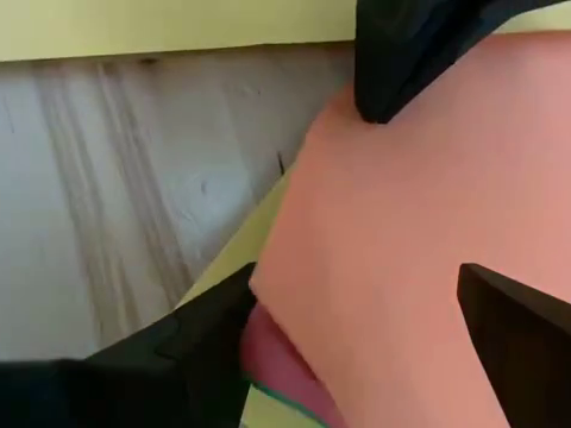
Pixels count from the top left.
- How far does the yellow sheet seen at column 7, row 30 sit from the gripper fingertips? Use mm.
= 118
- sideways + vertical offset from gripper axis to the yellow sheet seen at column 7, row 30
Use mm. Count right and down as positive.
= (-96, -66)
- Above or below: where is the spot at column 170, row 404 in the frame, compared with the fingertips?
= below
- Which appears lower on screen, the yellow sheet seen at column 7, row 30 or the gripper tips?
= the gripper tips
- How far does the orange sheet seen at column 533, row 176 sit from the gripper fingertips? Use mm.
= 110
